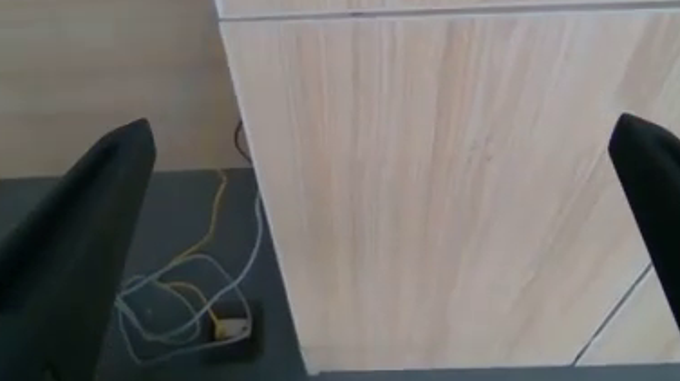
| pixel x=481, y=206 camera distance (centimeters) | 70 |
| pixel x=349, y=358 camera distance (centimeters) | 107 |
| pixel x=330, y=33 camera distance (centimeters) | 44 |
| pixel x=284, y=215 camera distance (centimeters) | 69 |
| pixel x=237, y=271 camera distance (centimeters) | 123 |
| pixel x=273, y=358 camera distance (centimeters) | 114 |
